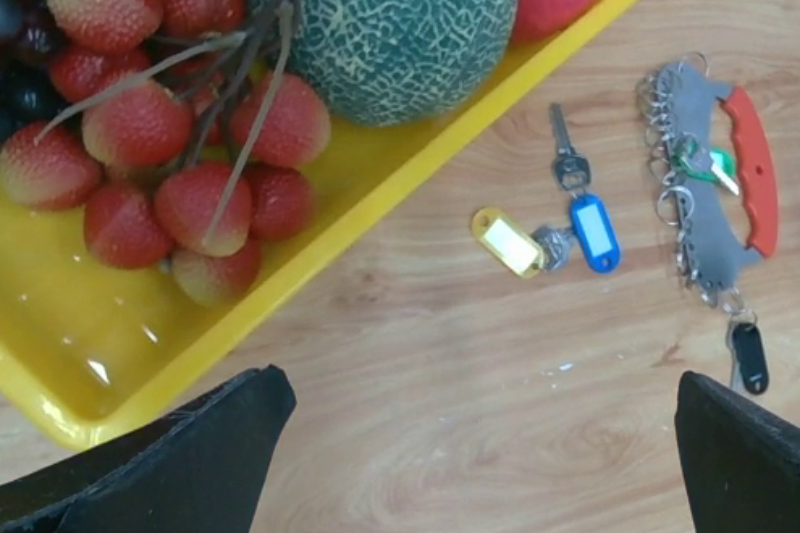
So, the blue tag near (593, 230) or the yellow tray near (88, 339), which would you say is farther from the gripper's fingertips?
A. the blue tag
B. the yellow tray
A
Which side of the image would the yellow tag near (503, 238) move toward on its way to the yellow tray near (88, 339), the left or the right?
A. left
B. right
A
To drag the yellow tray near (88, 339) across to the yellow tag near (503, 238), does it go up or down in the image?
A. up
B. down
A
